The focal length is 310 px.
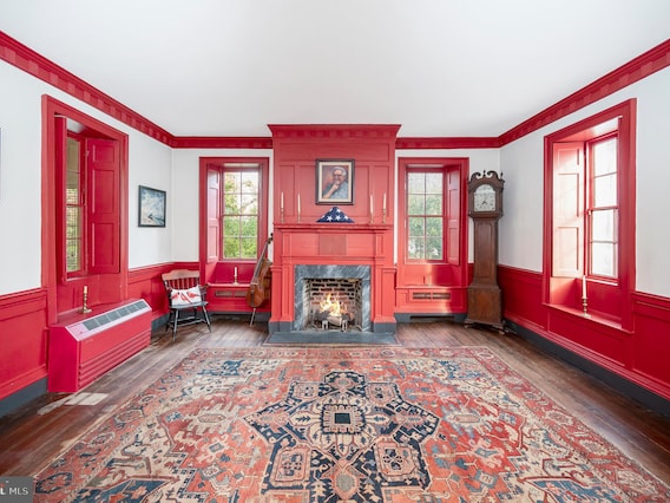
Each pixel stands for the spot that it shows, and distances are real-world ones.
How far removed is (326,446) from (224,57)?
11.3 ft

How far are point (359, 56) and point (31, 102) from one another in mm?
3076

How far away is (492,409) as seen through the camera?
272cm

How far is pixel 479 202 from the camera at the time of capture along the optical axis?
5.19 m

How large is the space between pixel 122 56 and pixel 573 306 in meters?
5.94

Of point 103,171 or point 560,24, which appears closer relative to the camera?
point 560,24

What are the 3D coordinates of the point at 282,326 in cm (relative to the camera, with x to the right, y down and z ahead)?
(-80, 113, 464)

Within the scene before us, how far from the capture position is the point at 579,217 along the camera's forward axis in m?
4.15

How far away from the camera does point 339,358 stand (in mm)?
3861

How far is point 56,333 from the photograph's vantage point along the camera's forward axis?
298 cm

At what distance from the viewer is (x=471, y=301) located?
5184mm

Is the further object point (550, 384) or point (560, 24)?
point (550, 384)

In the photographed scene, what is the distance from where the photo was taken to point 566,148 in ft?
13.7

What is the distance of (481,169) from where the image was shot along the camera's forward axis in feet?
17.8

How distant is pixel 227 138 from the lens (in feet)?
17.6

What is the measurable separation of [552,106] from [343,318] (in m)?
4.09

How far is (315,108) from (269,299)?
3143mm

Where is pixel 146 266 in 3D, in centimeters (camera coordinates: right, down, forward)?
(-293, 23, 473)

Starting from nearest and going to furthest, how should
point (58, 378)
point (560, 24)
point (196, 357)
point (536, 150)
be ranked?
point (560, 24) → point (58, 378) → point (196, 357) → point (536, 150)

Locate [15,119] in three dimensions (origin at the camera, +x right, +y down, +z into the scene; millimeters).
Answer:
(-2824, -1164, 2668)

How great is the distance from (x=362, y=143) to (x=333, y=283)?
2.28 meters

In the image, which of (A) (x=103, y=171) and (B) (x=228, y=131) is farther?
(B) (x=228, y=131)

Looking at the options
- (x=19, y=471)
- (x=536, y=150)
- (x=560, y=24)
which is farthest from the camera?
(x=536, y=150)
